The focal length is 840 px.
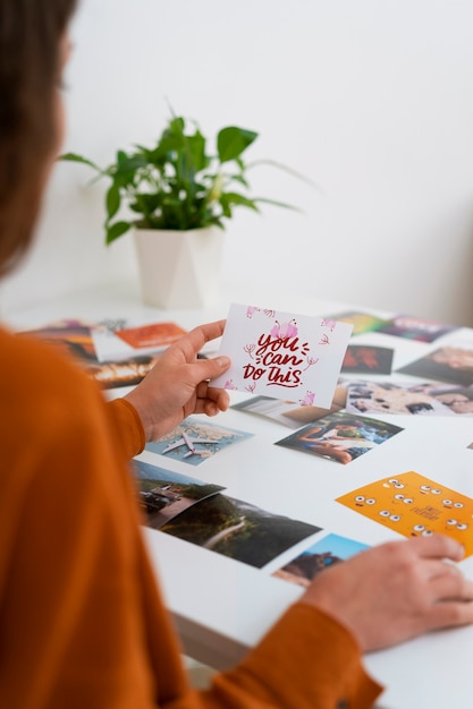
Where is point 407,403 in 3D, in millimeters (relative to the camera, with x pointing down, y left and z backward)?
(75, -261, -1277)

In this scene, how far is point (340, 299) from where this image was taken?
261cm

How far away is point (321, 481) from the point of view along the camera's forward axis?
39.5 inches

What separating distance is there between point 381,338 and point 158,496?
29.7 inches

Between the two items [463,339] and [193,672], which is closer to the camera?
[193,672]

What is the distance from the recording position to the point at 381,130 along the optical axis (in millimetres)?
2508

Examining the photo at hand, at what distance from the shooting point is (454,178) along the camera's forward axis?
8.87ft

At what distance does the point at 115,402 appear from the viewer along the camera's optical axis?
105 centimetres

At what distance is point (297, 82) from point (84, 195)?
29.8 inches

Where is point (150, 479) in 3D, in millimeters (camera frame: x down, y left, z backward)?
(152, 105, -1018)

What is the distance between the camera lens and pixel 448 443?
1.13m

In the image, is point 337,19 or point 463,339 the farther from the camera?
point 337,19

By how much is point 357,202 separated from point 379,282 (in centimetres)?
29

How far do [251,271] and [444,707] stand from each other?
5.80ft

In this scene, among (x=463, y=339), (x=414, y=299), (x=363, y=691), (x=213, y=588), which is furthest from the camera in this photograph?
(x=414, y=299)

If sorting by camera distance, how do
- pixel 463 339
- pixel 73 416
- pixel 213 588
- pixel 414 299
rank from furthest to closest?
pixel 414 299
pixel 463 339
pixel 213 588
pixel 73 416

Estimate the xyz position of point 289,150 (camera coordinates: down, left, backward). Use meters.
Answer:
(-0.56, -0.15, -2.31)

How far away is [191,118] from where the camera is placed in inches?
80.6

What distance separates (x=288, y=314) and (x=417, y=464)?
26cm

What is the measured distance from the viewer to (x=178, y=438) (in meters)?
1.14

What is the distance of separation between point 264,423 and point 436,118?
1722 millimetres

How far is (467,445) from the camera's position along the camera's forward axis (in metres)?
1.12

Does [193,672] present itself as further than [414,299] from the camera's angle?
No
